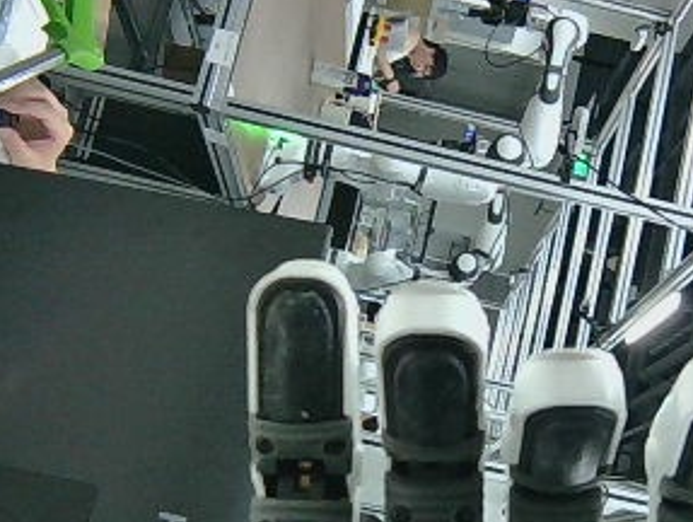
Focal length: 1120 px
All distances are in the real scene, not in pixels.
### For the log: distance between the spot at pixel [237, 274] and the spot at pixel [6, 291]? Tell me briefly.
Somewhere around 15.5 cm.

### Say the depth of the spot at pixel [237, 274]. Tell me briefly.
76.4 cm from the camera.

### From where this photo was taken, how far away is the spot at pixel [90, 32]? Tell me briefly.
Somewhere near 125.1 cm.

